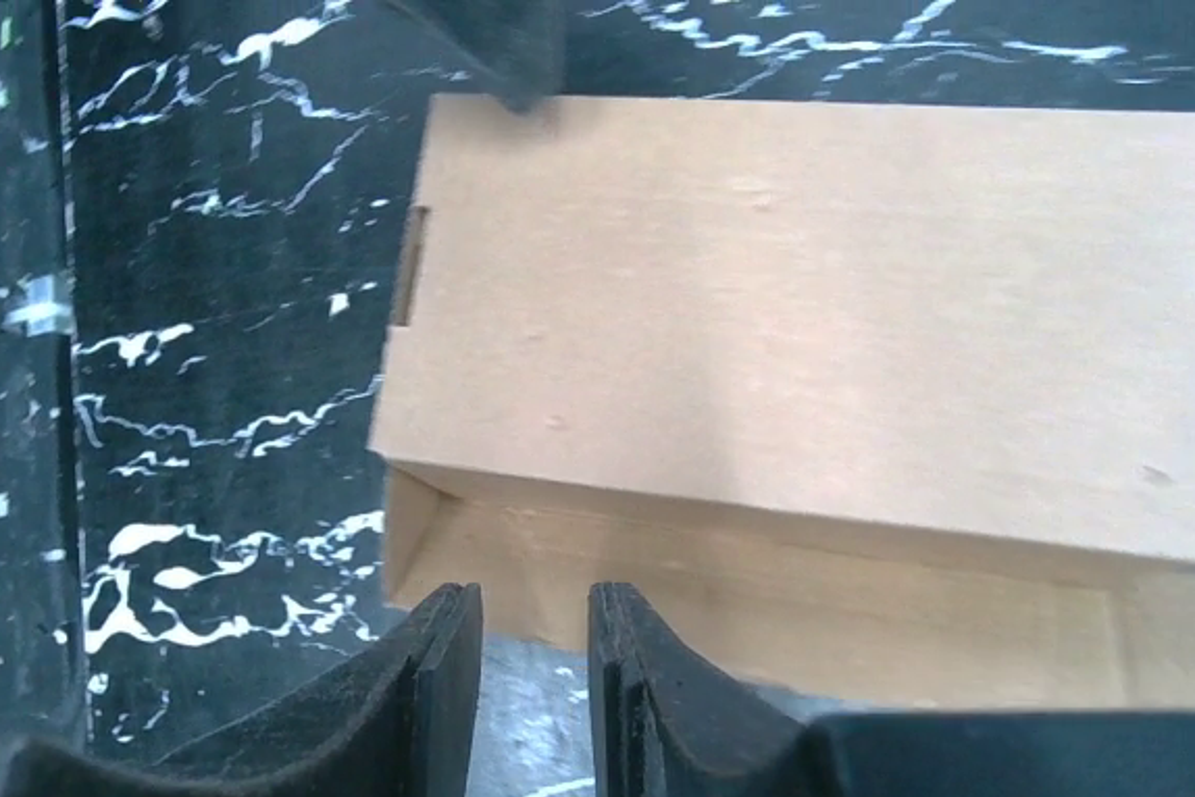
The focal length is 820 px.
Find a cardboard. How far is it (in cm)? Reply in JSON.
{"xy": [860, 379], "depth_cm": 17.1}
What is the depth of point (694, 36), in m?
0.242
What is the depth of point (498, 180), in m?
0.192
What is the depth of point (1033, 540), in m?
0.162
